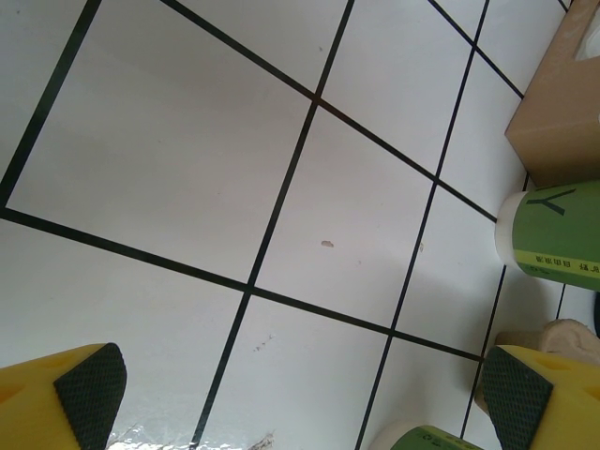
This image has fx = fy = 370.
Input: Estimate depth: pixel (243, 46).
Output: Approx. 7 in
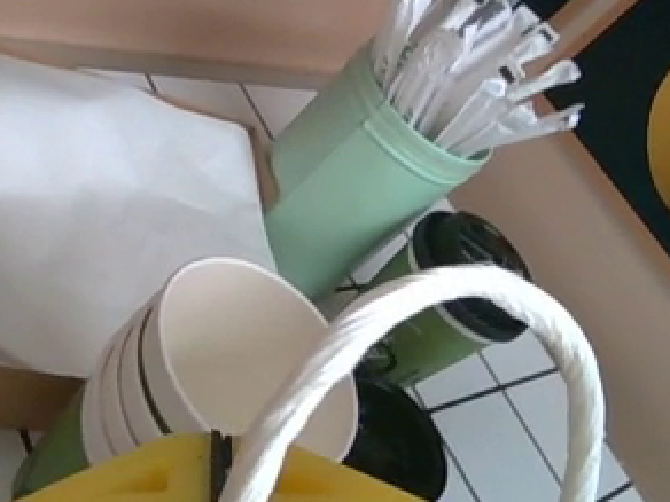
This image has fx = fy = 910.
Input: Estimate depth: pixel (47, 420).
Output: Approx. 17 in
